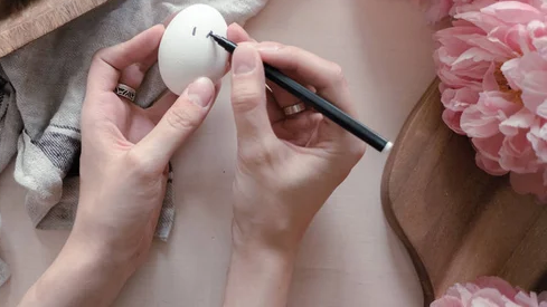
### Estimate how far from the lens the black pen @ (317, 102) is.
54.8 cm

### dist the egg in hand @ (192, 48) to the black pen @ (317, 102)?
7.8 cm

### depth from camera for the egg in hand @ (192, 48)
55.2 cm

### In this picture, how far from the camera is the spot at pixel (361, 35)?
63.7 cm

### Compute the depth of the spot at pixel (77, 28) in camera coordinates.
62.1 cm

